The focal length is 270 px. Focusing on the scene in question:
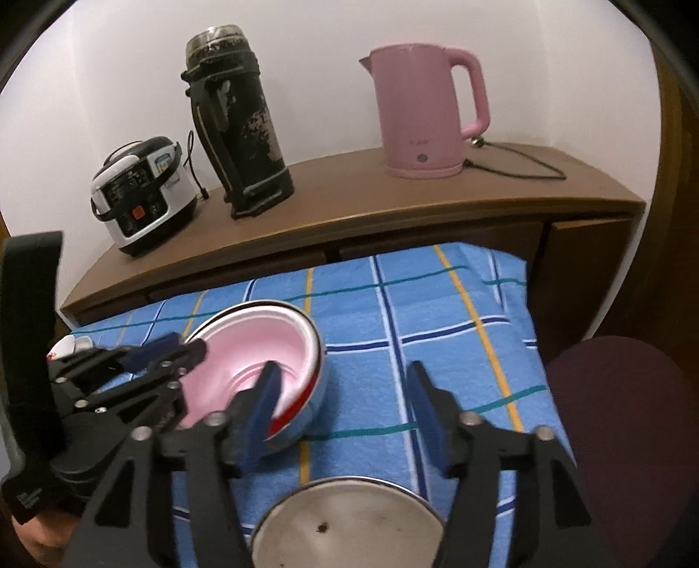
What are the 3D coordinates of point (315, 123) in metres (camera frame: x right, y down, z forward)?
(-0.062, -0.434, 0.560)

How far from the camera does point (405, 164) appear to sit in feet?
1.25

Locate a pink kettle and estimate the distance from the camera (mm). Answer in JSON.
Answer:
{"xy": [424, 114], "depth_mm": 319}

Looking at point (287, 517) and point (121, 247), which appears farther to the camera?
point (121, 247)

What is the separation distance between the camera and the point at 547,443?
0.06 m

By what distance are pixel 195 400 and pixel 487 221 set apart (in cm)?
39.8

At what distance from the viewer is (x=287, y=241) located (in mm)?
338

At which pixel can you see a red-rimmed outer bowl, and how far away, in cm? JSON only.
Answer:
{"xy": [306, 406], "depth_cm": 14.1}

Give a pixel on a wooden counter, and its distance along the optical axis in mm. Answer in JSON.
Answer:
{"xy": [393, 206], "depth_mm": 325}

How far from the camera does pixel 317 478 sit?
15.7 cm

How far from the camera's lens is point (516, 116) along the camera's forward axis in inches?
19.87

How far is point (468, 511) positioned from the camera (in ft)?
0.14

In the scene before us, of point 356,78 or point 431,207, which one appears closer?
point 431,207

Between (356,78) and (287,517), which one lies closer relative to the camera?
(287,517)

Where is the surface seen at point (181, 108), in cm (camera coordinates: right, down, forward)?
(-42.4, -50.6, 48.1)

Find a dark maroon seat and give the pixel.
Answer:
(621, 420)

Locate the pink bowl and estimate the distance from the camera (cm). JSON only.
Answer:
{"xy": [258, 345], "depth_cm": 21.3}

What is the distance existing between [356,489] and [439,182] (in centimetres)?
40.0

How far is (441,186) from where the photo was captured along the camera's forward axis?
13.86 inches

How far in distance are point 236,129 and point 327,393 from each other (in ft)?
1.20

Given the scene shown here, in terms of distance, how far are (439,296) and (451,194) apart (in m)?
0.17

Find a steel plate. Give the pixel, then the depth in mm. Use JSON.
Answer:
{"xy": [350, 524], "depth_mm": 128}

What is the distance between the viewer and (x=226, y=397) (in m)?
0.20
